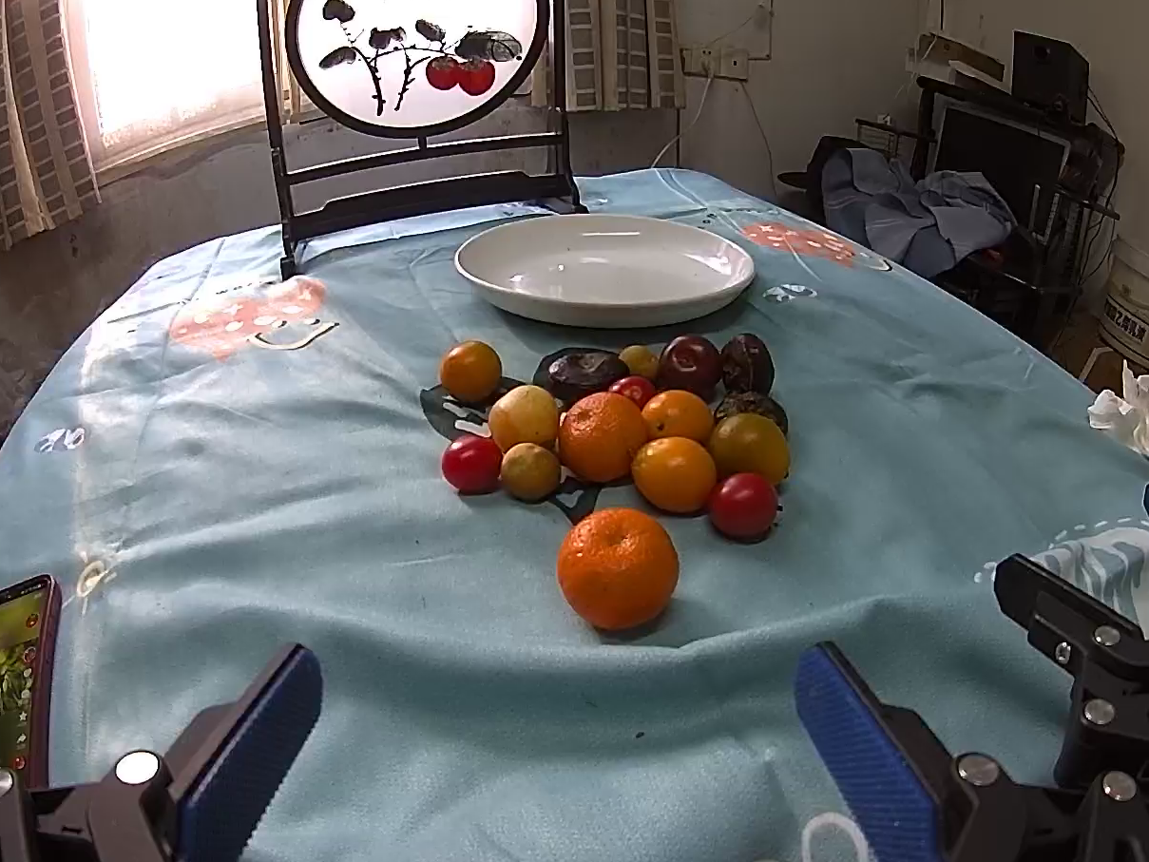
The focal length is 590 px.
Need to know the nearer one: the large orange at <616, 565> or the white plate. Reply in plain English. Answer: Between the large orange at <616, 565> and the white plate, the one closer to the camera is the large orange.
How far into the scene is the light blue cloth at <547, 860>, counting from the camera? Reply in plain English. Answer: Along the camera's viewing axis, the light blue cloth at <547, 860> is 13.6 cm out.
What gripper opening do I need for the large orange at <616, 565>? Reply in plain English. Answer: In reality, the large orange at <616, 565> is 4.4 cm wide.
